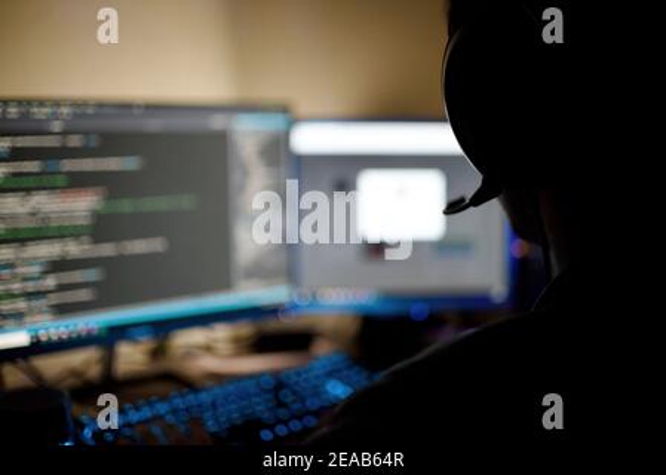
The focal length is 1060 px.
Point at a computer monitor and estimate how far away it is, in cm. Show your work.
Position in the image: (398, 213)
Endpoints: (297, 123), (493, 308)
Size in pixels = sqrt((493 - 297)^2 + (308 - 123)^2) = 270 px
Real size: about 56.0 cm
Depth = focal length * real size / size in pixels = 1060 * 56.0 / 270 = 219.9 cm
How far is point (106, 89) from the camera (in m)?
2.13
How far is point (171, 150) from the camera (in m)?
2.02
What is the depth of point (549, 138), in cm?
136.6
